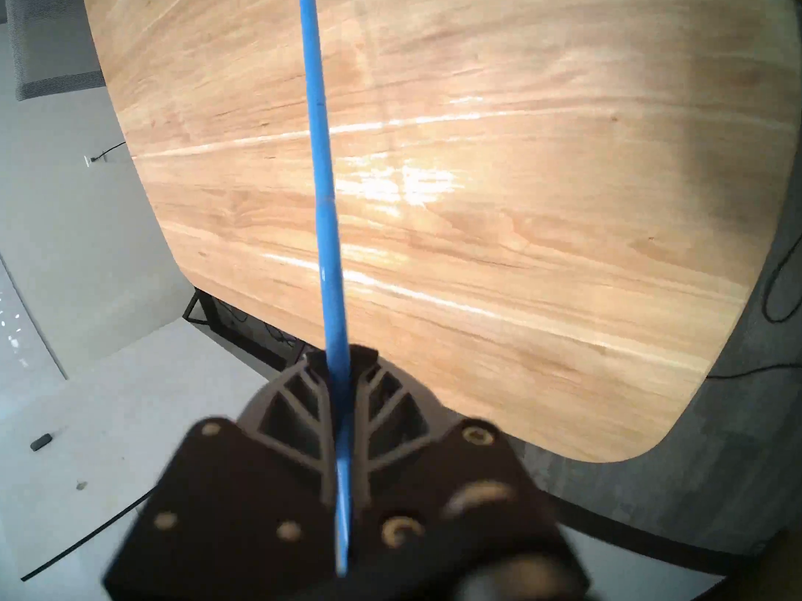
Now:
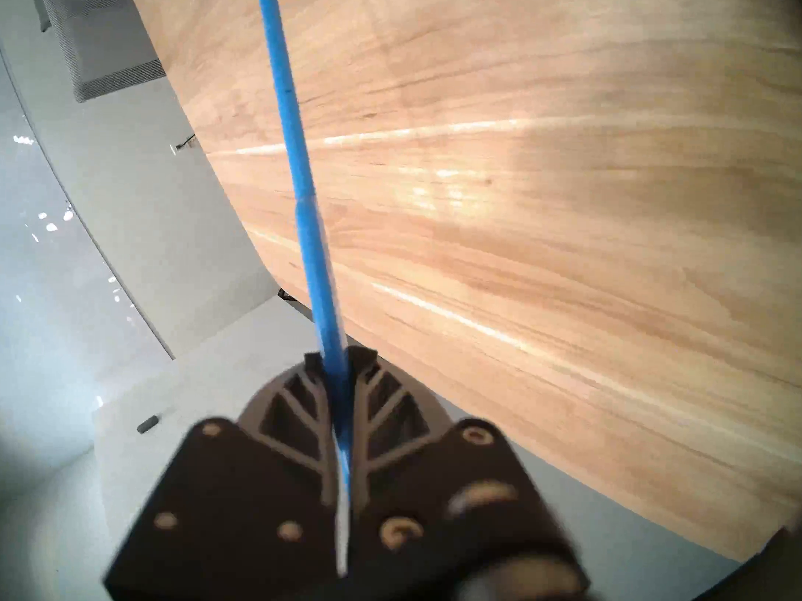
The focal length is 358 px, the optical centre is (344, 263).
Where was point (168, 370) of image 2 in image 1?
[62, 388]
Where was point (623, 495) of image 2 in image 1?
[439, 393]
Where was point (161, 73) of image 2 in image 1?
[100, 83]
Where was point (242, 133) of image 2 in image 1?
[169, 137]
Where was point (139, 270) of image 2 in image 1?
[38, 282]
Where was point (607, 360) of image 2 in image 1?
[400, 274]
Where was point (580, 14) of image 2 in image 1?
[366, 70]
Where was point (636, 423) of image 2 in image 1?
[426, 319]
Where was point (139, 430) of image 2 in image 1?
[32, 447]
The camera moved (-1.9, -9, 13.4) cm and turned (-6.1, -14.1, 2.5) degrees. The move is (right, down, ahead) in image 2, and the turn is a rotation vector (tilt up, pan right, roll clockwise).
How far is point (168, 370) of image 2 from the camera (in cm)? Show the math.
Match in image 1: (62, 388)
Lens distortion: too large to triangulate
Depth by eye ≈ 224.2 cm
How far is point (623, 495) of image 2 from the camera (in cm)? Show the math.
Match in image 1: (439, 393)
Lens distortion: too large to triangulate
Depth by eye ≈ 24.1 cm
